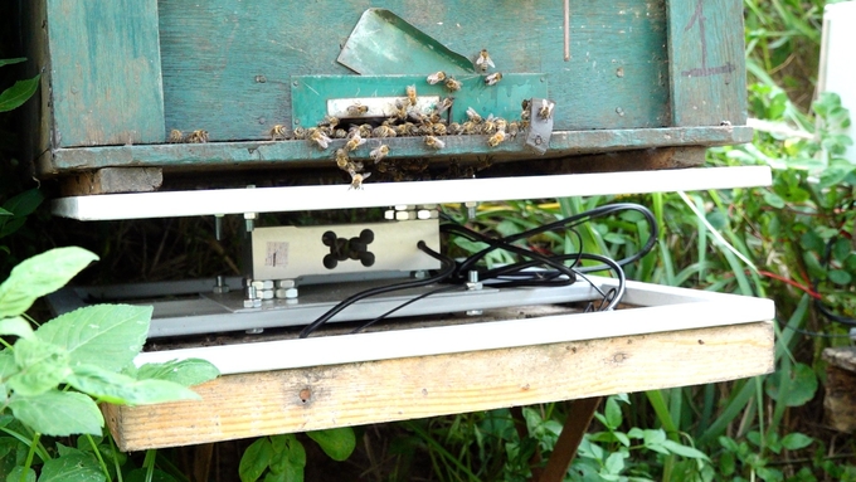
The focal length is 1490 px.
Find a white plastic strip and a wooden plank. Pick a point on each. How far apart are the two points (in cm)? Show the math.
White plastic strip: pixel (404, 191), depth ≈ 100.7 cm
Wooden plank: pixel (395, 146), depth ≈ 105.9 cm
Difference across the image ≈ 3.5 cm
Depth difference = 105.9 - 100.7 = 5.2 cm
Total distance = sqrt(difference across the image^2 + depth difference^2) = sqrt(3.5^2 + 5.2^2) = 6.3 cm
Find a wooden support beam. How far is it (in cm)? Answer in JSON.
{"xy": [441, 384], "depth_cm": 99.8}
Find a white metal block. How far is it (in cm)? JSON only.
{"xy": [314, 251], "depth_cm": 120.1}
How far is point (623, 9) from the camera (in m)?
1.150
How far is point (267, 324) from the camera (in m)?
1.136
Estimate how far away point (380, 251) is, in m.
1.233
